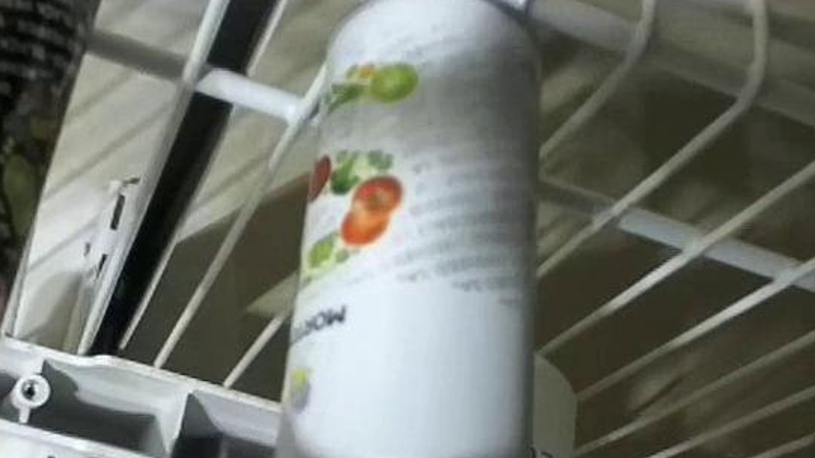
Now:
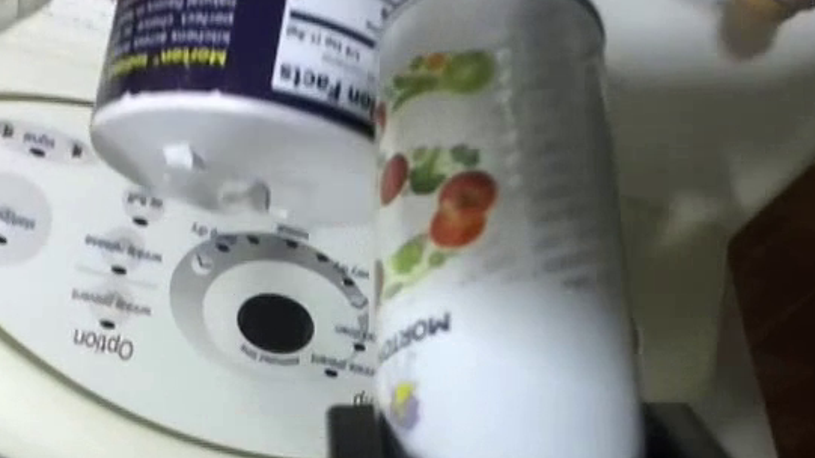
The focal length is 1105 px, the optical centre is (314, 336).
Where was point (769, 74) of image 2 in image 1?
out of view
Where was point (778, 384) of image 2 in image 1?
out of view
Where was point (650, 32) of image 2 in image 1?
out of view
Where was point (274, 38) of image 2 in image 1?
out of view
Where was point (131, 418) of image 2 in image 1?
out of view
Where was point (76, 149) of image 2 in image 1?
out of view
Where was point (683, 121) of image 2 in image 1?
out of view
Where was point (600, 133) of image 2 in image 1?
moved
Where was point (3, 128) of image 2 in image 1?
out of view
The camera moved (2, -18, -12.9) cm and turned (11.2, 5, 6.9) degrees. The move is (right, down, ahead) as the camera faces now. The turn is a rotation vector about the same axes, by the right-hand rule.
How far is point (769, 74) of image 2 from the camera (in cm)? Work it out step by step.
Same point in image 1: out of view, so can't triangulate
Depth by eye ~ 48.5 cm
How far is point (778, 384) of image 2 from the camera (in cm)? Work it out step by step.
Same point in image 1: out of view, so can't triangulate
Depth by eye ~ 212.1 cm
